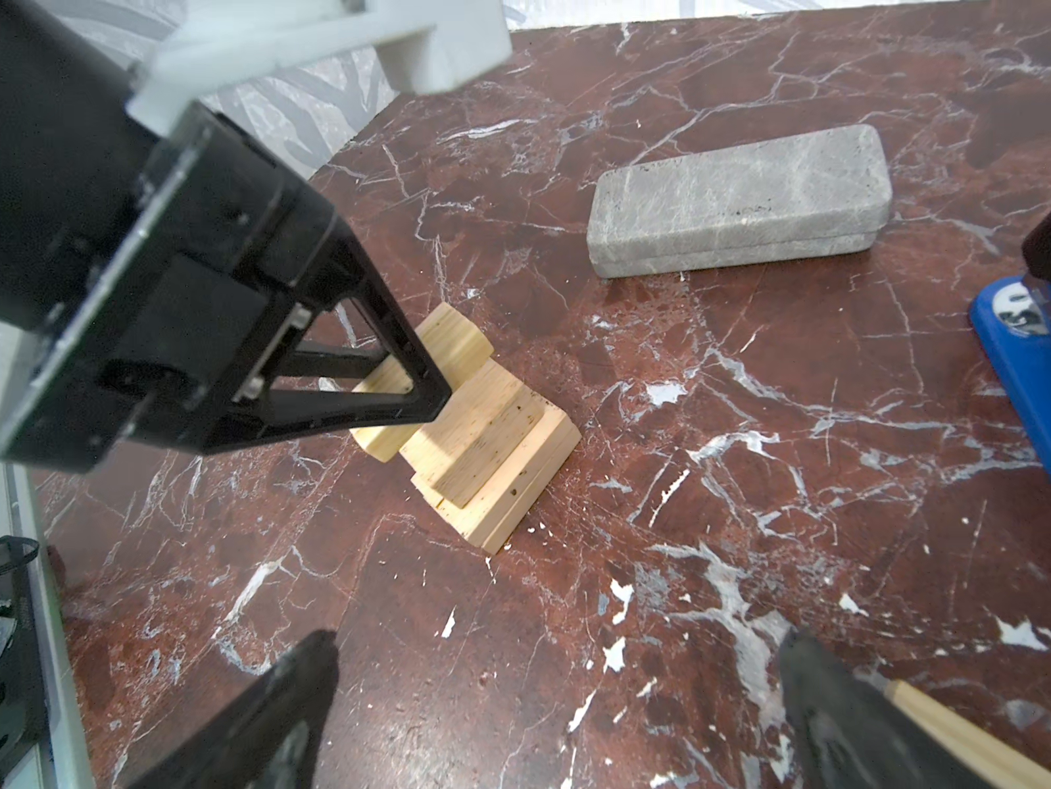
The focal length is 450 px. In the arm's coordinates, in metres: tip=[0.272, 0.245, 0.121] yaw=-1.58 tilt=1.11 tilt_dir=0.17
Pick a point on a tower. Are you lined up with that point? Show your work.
Tower: at (485, 445)
Spot straight below the gripper: (639, 690)
Error right in the picture ≈ -0.052 m
Error up in the picture ≈ 0.089 m
Picture right, in the arm's axes = (cos(yaw), sin(yaw)) = (cos(-1.58), sin(-1.58)) = (-0.009, -1.000)
Picture up, in the arm's axes = (-sin(yaw), cos(yaw)) = (1.000, -0.009)
Move = error right * picture right + error up * picture up = -0.052 * (-0.009, -1.000) + 0.089 * (1.000, -0.009) = (0.089, 0.051) m
New position = tip + move = (0.272, 0.245) + (0.089, 0.051) = (0.361, 0.296) m
Distance to move = sqrt(0.089^2 + 0.051^2) = 0.103 m
Lined up (within 0.02 m)? 0.103 >= 0.02, so no
